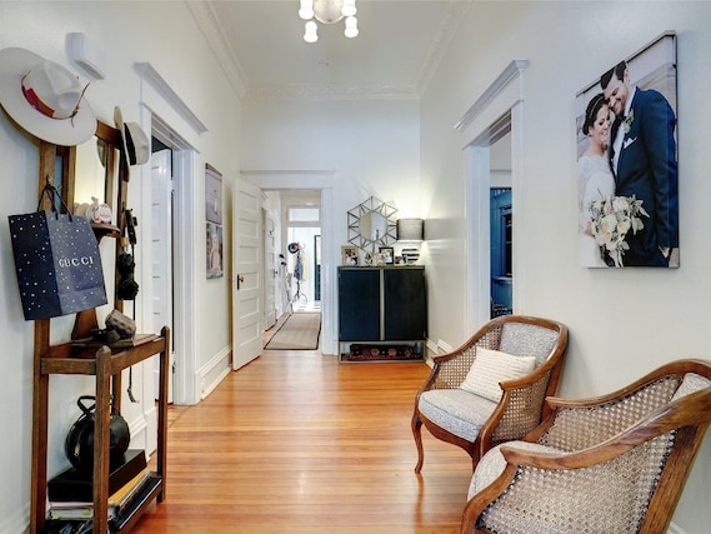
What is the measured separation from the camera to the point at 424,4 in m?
3.29

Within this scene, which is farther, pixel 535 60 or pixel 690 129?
pixel 535 60

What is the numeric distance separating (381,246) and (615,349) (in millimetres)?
3242

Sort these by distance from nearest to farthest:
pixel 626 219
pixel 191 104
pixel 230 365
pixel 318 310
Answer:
pixel 626 219
pixel 191 104
pixel 230 365
pixel 318 310

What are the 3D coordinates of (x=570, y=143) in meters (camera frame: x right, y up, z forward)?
(1.07, 0.62, 1.92)

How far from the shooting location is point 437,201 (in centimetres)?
414

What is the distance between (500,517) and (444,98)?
370 centimetres

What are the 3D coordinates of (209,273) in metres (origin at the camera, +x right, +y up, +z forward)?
(-1.37, -0.06, 3.44)

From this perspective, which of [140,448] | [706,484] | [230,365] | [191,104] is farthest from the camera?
[230,365]

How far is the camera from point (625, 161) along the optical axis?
5.04 feet

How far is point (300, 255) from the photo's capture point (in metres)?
10.7

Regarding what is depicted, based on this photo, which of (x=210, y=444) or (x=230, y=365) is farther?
(x=230, y=365)

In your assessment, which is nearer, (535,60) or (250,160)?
(535,60)

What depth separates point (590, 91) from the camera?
5.71 feet

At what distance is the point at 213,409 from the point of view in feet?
9.80

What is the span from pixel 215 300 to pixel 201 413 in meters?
1.14

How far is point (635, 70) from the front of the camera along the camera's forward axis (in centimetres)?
148

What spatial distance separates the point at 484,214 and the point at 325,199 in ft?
7.43

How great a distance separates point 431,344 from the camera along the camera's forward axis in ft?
14.1

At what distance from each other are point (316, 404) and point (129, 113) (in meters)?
2.49

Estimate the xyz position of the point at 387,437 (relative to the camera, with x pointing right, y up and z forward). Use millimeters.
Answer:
(217, -1165, 2581)

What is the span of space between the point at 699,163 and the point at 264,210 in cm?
575

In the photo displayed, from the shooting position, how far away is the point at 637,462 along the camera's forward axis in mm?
1155
